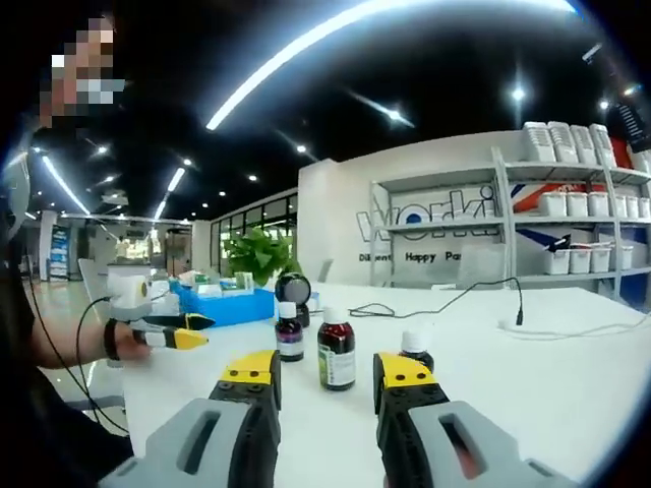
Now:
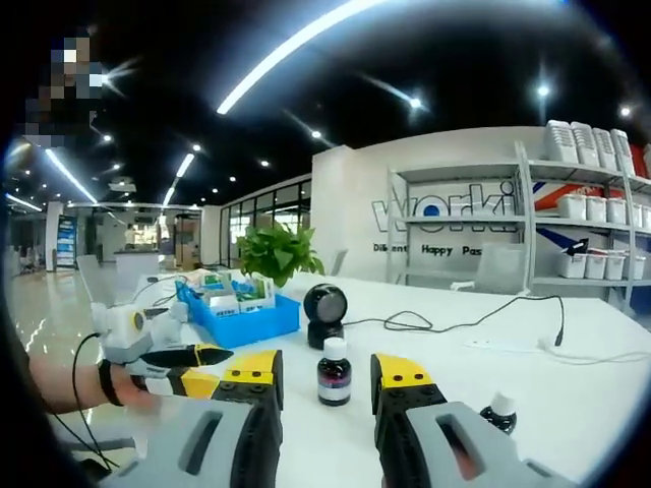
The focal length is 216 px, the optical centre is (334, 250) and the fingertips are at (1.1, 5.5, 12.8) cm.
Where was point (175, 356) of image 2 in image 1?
[169, 319]
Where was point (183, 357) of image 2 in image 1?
[175, 321]
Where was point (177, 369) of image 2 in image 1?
[171, 327]
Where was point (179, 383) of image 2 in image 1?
[172, 338]
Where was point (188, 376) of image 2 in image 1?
[180, 332]
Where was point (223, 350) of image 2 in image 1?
[207, 319]
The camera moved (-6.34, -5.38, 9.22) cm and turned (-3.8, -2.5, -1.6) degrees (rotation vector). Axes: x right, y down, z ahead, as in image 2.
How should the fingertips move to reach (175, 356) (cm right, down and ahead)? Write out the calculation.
Match in image 1: (169, 319)
Lens distortion: too large to triangulate
Estimated depth ≈ 20.6 cm
Right of the camera ≈ -21.5 cm
Down from the camera ≈ 14.4 cm
From the fingertips = (right, down, depth) - fingertips = (-21.5, 14.4, 20.6) - (1.1, 5.5, 12.8) = (-22.6, 8.9, 7.8) cm
Between the fingers? no
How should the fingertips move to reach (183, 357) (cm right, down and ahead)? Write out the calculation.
Match in image 1: (175, 321)
Lens distortion: too large to triangulate
Estimated depth ≈ 21.3 cm
Right of the camera ≈ -20.5 cm
Down from the camera ≈ 14.6 cm
From the fingertips = (right, down, depth) - fingertips = (-20.5, 14.6, 21.3) - (1.1, 5.5, 12.8) = (-21.6, 9.1, 8.5) cm
Between the fingers? no
